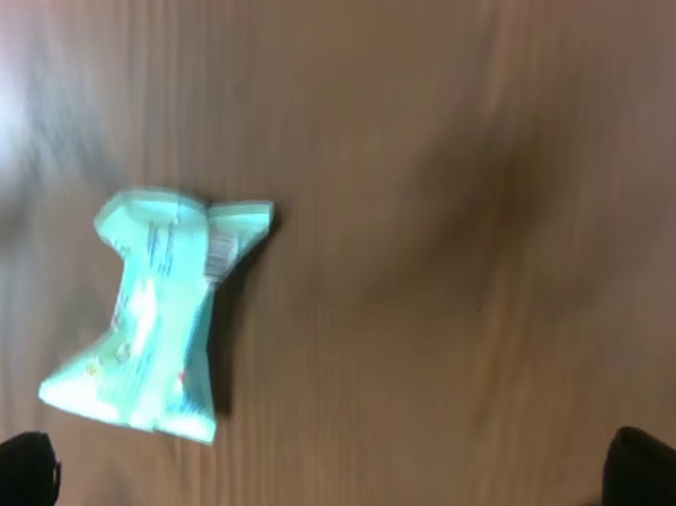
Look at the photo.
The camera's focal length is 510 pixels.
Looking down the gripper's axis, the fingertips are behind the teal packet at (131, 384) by 120 millimeters.
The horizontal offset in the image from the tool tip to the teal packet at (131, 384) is 76 millimeters to the left.
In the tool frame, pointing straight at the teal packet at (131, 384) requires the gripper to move down.
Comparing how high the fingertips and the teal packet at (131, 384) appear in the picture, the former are lower.
